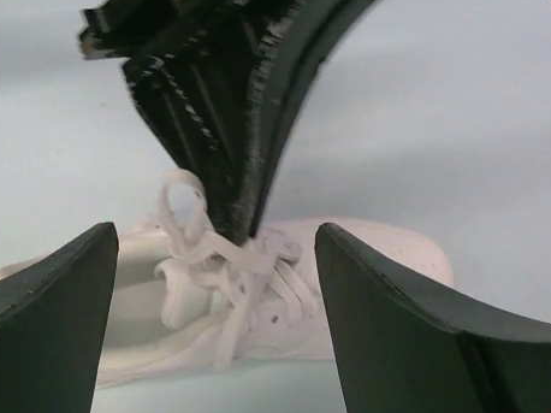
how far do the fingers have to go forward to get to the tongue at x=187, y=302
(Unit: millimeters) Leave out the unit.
17

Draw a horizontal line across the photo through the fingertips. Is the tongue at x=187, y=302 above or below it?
below

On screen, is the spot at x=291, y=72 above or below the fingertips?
above

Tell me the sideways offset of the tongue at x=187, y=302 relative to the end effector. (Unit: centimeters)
left by 1.4

